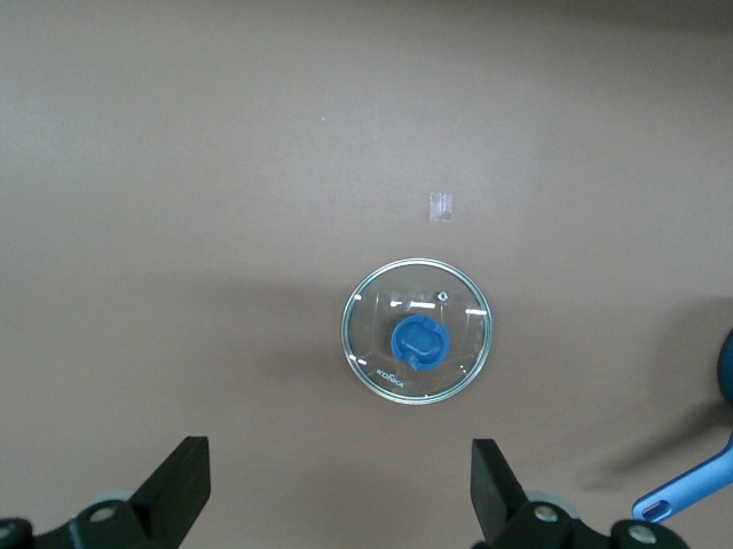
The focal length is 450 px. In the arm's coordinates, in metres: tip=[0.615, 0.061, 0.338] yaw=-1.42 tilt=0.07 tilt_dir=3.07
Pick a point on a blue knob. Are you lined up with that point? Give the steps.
Blue knob: at (420, 340)
Where the gripper would land: (365, 287)
Gap right in the picture ~ 0.058 m
Gap up in the picture ~ -0.047 m
Picture right, in the arm's axes = (cos(yaw), sin(yaw)) = (cos(-1.42), sin(-1.42)) = (0.150, -0.989)
Picture up, in the arm's axes = (-sin(yaw), cos(yaw)) = (0.989, 0.150)
Move = gap right * picture right + gap up * picture up = 0.058 * (0.150, -0.989) + (-0.047) * (0.989, 0.150) = (-0.038, -0.064) m
New position = tip + move = (0.615, 0.061) + (-0.038, -0.064) = (0.577, -0.003) m
Distance to move = sqrt((-0.038)**2 + (-0.064)**2) = 0.074 m
Lined up (within 0.02 m)? 0.074 >= 0.02, so no
